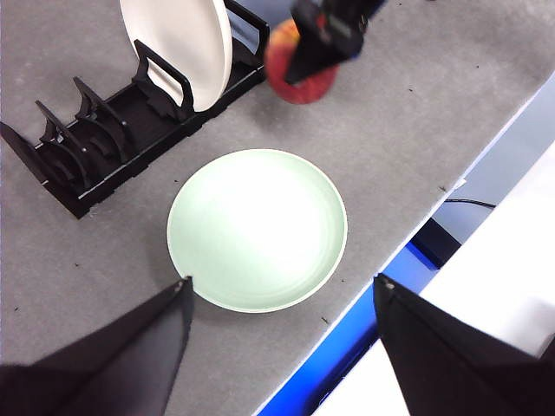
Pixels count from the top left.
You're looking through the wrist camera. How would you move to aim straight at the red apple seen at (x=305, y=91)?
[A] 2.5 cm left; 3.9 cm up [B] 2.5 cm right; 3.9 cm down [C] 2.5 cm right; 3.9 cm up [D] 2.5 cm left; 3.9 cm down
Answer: C
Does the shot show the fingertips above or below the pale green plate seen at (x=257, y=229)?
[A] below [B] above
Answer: A
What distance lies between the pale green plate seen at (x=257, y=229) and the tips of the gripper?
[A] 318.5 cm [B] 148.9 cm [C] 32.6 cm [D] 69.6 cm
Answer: C
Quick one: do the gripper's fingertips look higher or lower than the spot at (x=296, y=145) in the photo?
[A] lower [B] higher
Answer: A
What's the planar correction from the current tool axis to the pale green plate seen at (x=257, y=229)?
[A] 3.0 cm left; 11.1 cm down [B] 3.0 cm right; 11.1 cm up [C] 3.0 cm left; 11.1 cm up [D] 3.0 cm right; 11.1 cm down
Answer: A
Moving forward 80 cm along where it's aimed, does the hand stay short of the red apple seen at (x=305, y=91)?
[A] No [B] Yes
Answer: A
